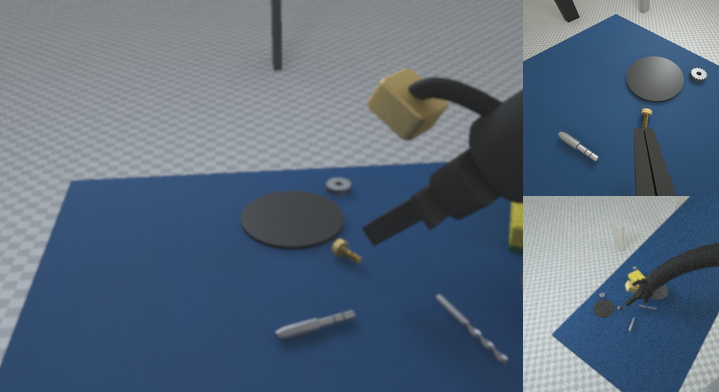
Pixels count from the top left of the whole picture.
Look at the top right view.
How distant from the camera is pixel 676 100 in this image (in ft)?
0.490

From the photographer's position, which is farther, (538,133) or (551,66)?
(551,66)

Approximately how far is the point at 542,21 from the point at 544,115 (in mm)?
2826

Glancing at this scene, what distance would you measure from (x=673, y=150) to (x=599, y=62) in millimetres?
192

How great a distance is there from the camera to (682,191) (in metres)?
0.102

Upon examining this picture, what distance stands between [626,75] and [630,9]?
2.507m

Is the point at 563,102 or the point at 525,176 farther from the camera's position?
the point at 563,102

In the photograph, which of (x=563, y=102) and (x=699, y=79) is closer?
(x=699, y=79)

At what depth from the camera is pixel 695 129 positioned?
12.7 centimetres

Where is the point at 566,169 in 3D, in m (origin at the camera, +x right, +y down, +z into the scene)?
(-0.062, 0.084, 0.132)

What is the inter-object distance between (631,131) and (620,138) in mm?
17

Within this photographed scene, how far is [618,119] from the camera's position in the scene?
0.494 feet

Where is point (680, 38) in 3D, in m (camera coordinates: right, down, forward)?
(0.884, -0.886, 1.466)

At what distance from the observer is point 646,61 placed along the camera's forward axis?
19.1 centimetres

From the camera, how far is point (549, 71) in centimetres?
21.7

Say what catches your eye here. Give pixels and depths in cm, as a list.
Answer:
- gear [700, 73]: 16.0 cm
- plug [577, 145]: 13.5 cm
- coaster [654, 79]: 16.9 cm
- bolt [646, 114]: 13.7 cm

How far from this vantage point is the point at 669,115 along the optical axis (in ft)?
0.462

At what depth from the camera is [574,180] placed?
4.93 inches
